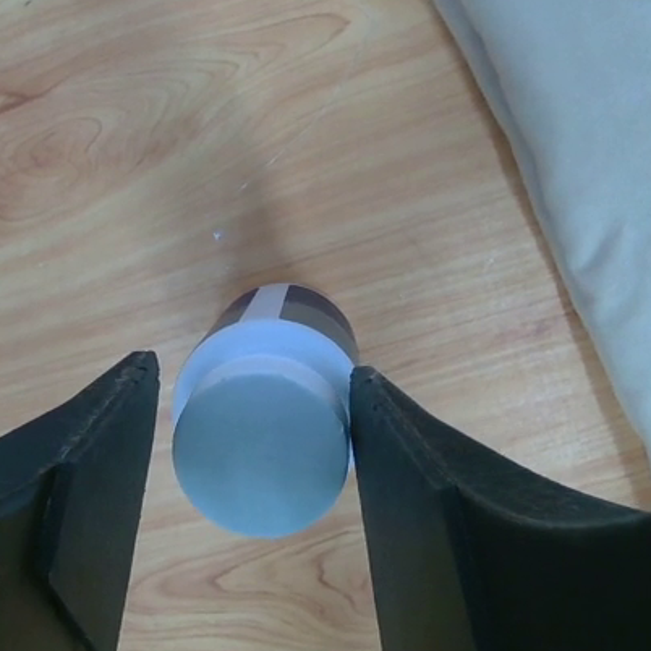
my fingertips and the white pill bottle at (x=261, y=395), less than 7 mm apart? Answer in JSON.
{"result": false}

